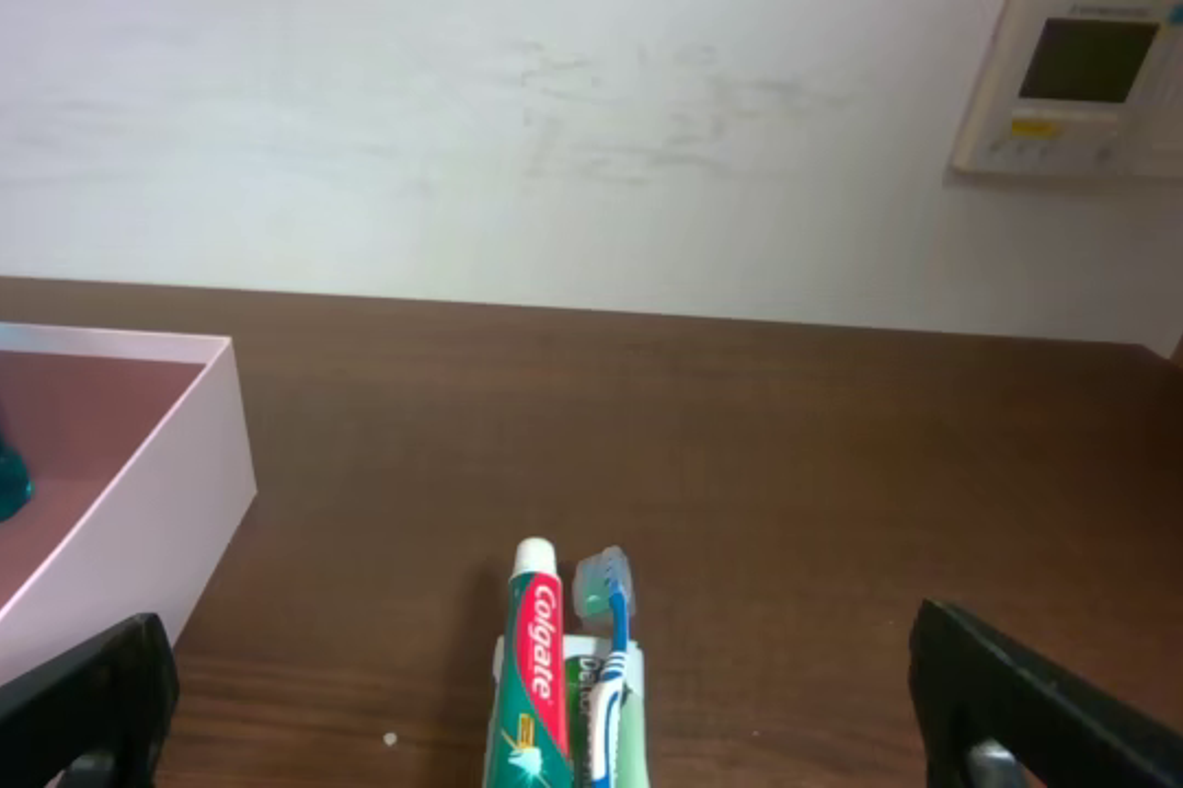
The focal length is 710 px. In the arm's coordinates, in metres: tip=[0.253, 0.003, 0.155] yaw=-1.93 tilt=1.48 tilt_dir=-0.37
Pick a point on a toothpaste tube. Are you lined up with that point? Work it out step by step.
Toothpaste tube: pixel (529, 732)
Going straight down, the gripper lands: below the picture
Gap right in the picture ≈ 0.011 m
Gap up in the picture ≈ 0.073 m
Picture right, in the arm's axes = (cos(yaw), sin(yaw)) = (cos(-1.93), sin(-1.93)) = (-0.352, -0.936)
Picture up, in the arm's axes = (-sin(yaw), cos(yaw)) = (0.936, -0.352)
Move = gap right × picture right + gap up × picture up = 0.011 × (-0.352, -0.936) + 0.073 × (0.936, -0.352) = (0.064, -0.036) m
Goal = tip + move = (0.253, 0.003) + (0.064, -0.036) = (0.317, -0.033) m
Distance to move = √(0.064² + (-0.036)²) = 0.073 m
Lined up (within 0.02 m)? 0.073 ≥ 0.02, so no
